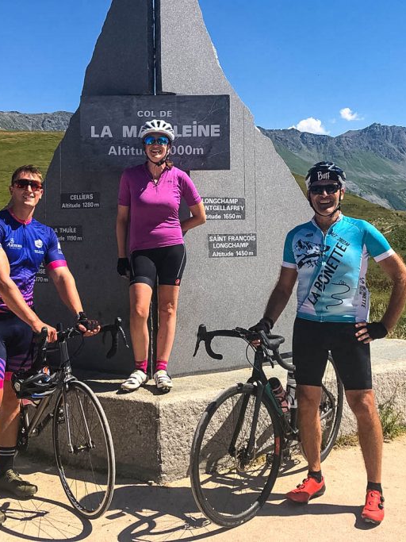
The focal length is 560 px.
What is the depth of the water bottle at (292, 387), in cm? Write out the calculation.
Opposite edges: (291, 371), (291, 408)
Physical size ≈ 28.1 cm
Size in the image = 408 − 371 = 37 px
Depth = focal length × physical size / size in the image = 560 × 28.1 / 37 = 425.3 cm
